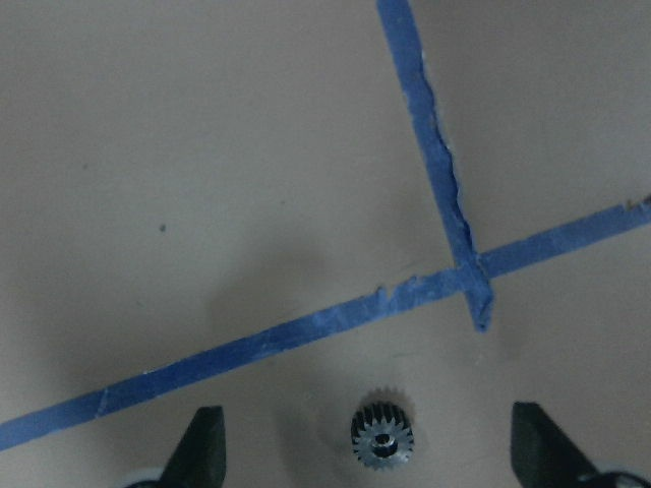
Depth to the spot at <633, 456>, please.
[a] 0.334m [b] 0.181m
b
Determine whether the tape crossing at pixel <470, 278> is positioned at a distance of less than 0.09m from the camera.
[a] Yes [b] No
b
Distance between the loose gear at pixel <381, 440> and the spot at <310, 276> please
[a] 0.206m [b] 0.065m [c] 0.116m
b
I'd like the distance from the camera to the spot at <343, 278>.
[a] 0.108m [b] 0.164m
b
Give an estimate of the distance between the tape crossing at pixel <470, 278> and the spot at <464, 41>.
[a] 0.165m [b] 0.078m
b
